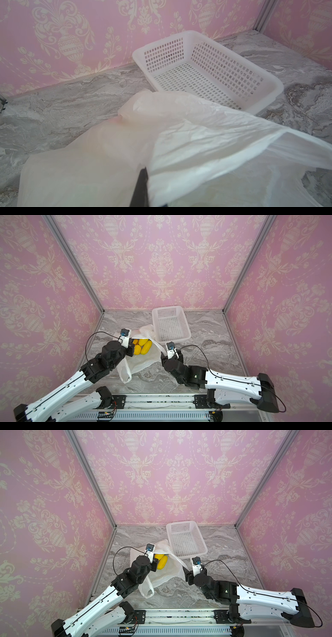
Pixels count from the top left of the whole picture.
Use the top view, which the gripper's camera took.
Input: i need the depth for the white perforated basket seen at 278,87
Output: The camera is 36.9cm from the white perforated basket seen at 278,87.
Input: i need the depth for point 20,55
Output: The camera is 41.8cm from point 20,55.
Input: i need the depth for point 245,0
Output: The camera is 65.4cm from point 245,0.
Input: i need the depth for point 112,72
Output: The camera is 55.7cm from point 112,72.
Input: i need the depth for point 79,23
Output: The camera is 43.4cm from point 79,23.
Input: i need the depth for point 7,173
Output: The camera is 32.5cm from point 7,173.
